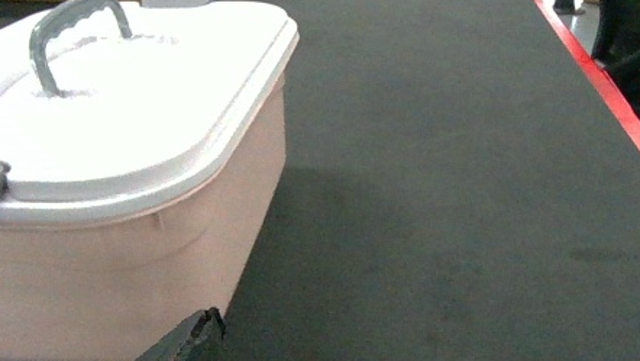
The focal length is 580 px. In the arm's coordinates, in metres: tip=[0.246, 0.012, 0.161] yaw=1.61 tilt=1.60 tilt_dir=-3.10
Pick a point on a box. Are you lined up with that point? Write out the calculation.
Box: at (86, 257)
Where the gripper would land if it went straight down: below the picture
Gap right in the picture: about -0.168 m
Gap up in the picture: about 0.159 m
Picture right, in the arm's axes = (cos(yaw), sin(yaw)) = (cos(1.61), sin(1.61)) = (-0.039, 0.999)
Picture up, in the arm's axes = (-sin(yaw), cos(yaw)) = (-0.999, -0.039)
Move = gap right * picture right + gap up * picture up = -0.168 * (-0.039, 0.999) + 0.159 * (-0.999, -0.039) = (-0.152, -0.174) m
Target = tip + move = (0.246, 0.012) + (-0.152, -0.174) = (0.094, -0.162) m
Distance to move = sqrt((-0.152)^2 + (-0.174)^2) = 0.231 m
Lined up (within 0.02 m)? 0.231 >= 0.02, so no
